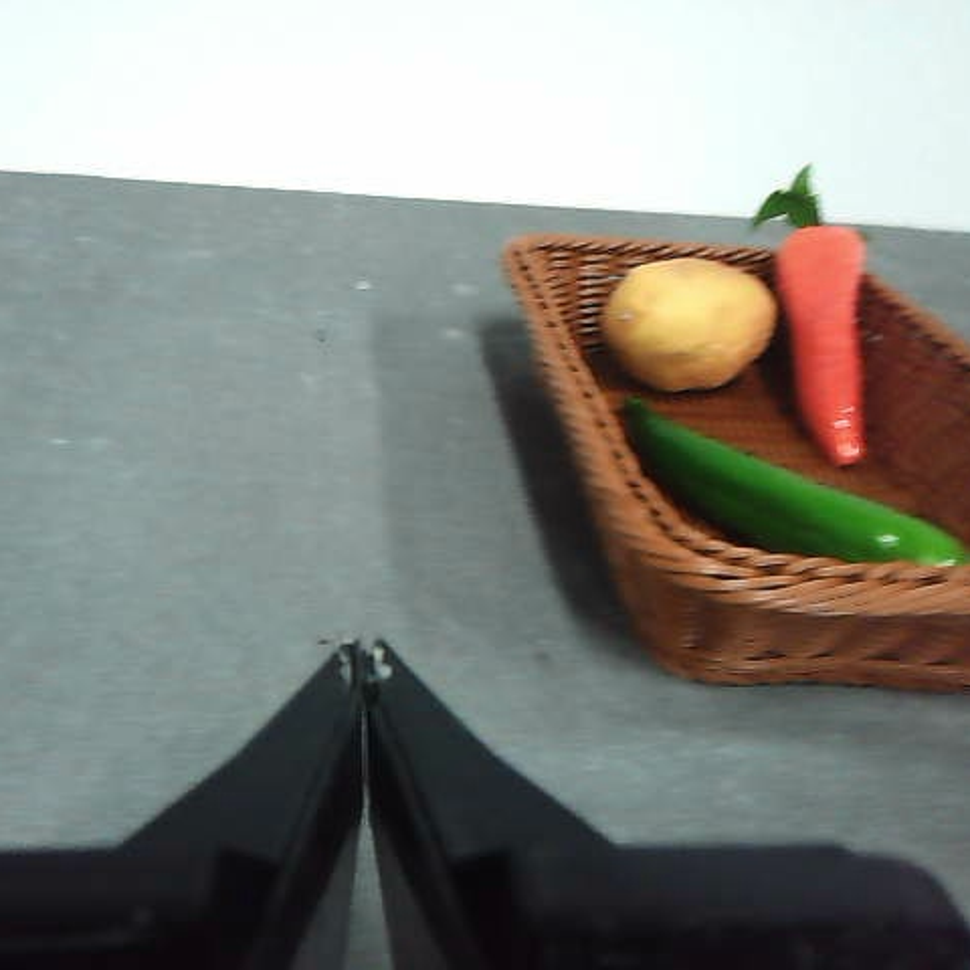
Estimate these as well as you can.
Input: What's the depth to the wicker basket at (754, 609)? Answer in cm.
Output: The camera is 24.7 cm from the wicker basket at (754, 609).
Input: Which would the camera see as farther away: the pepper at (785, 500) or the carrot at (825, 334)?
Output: I'd go with the carrot.
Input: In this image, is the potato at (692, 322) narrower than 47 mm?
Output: no
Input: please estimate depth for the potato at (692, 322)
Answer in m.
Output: Close to 0.410 m.
